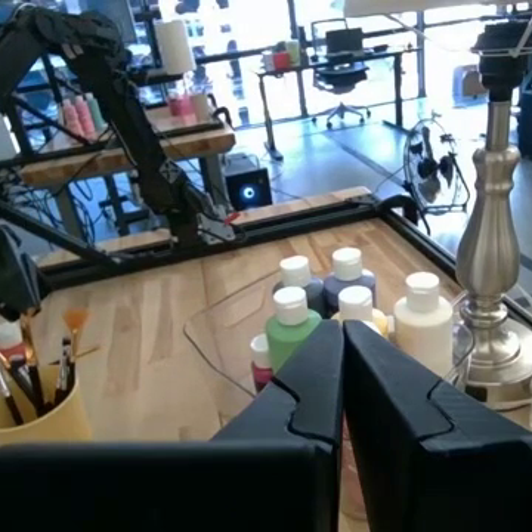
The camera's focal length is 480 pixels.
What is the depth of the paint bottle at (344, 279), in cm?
46.1
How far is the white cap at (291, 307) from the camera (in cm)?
40.2
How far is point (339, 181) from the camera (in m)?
3.326
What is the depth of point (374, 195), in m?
0.981
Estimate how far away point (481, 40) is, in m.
0.393
